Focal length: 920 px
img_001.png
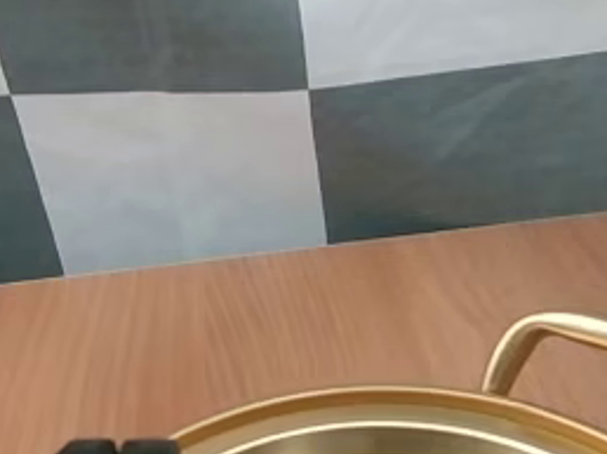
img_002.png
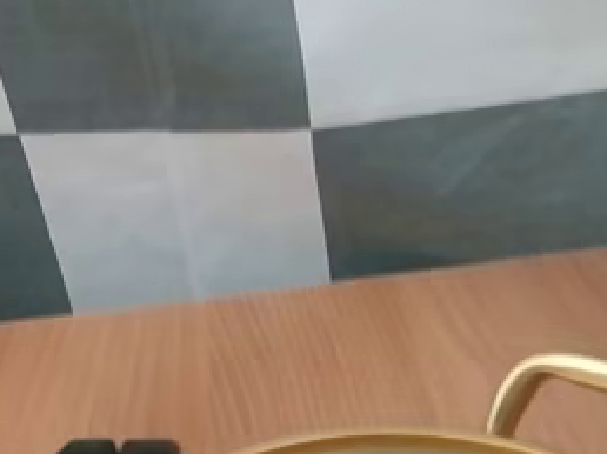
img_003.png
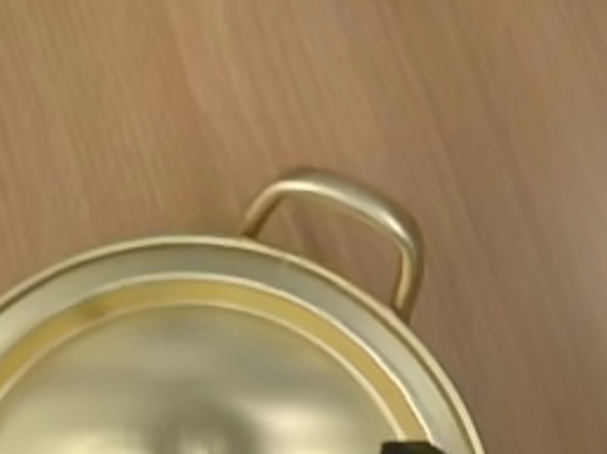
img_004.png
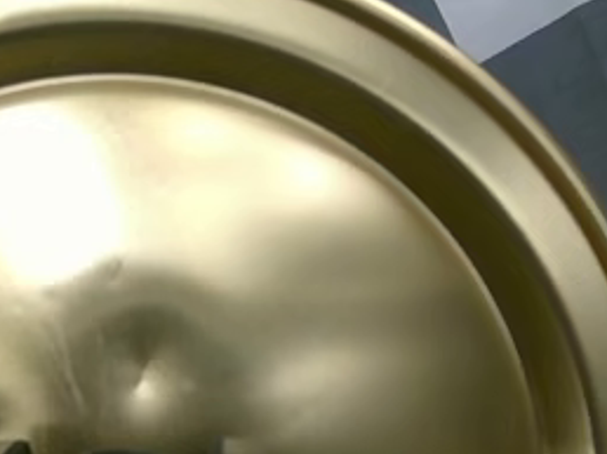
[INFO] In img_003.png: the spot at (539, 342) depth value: 33.7 cm
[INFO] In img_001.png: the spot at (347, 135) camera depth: 45.1 cm
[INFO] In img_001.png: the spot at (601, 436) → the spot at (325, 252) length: 24.5 cm
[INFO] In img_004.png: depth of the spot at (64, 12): 14.2 cm
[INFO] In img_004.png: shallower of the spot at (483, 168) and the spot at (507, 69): the spot at (483, 168)
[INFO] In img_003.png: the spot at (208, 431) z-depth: 25.4 cm
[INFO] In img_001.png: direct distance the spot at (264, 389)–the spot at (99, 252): 17.8 cm
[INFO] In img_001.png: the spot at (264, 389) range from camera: 36.8 cm
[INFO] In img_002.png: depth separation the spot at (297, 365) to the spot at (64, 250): 9.7 cm
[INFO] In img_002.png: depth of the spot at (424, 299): 44.3 cm
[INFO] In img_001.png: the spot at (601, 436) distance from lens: 22.3 cm
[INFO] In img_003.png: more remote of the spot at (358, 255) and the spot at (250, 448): the spot at (358, 255)
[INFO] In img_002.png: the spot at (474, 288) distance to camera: 44.7 cm
